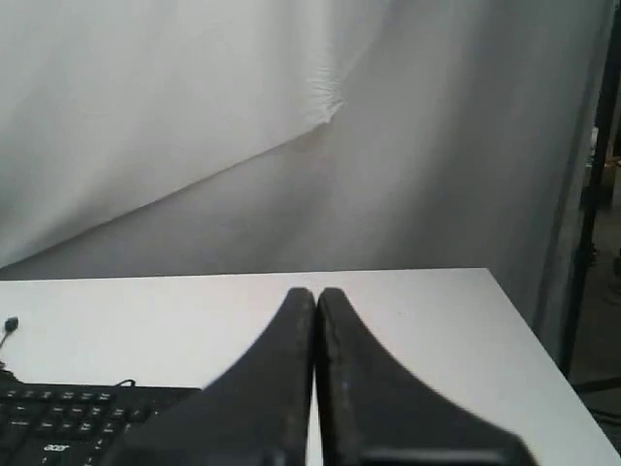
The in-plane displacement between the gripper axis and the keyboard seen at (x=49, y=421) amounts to 24 cm left and 26 cm down.
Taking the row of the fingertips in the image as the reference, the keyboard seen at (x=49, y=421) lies below it.
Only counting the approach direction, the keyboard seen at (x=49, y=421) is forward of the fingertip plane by 25 cm.
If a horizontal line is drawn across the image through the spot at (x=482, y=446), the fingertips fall above it.
